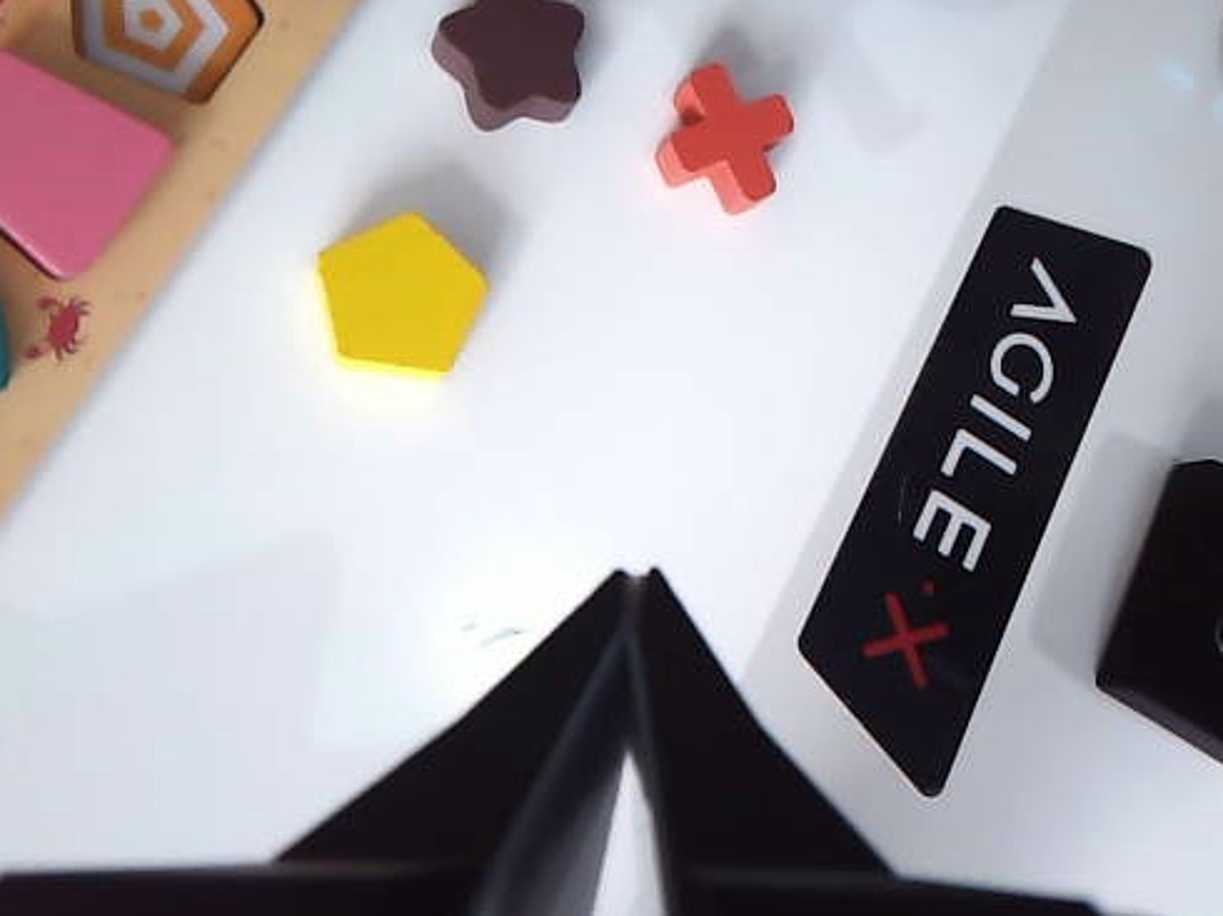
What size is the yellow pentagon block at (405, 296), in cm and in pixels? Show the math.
Physical size ≈ 3.6 cm
Edges: (331, 313), (485, 280)
Size in the image = sqrt((485 - 331)^2 + (313 - 280)^2) = 157 px
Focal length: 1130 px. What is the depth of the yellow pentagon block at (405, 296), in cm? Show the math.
Distance = focal length * physical size / size in the image = 1130 * 3.6 / 157 = 25.9 cm
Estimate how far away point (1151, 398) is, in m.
0.394
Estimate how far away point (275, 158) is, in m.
0.265
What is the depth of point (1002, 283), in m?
0.375
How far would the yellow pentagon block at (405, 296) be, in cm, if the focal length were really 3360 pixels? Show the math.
Distance = focal length * physical size / size in the image = 3360 * 3.6 / 157 = 77.0 cm
